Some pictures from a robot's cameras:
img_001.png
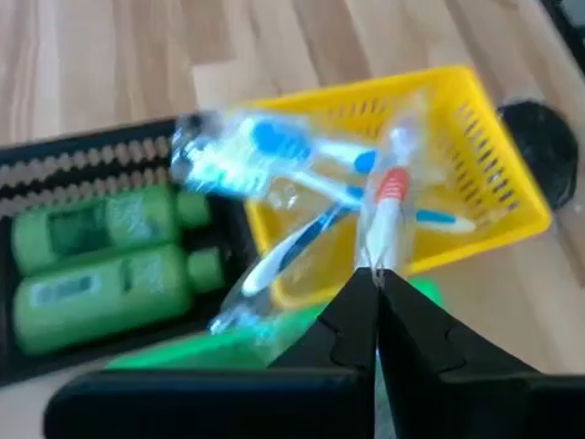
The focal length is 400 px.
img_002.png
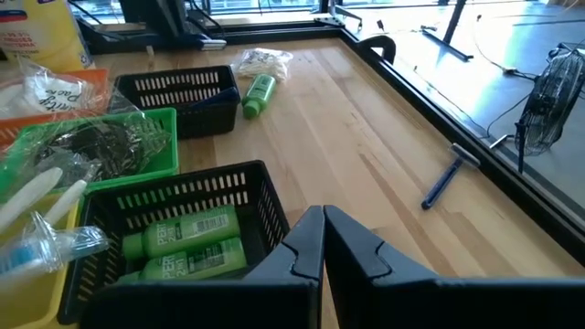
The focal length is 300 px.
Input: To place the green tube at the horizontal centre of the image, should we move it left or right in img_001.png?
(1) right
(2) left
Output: (1) right
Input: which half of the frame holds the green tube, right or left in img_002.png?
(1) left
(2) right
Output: (1) left
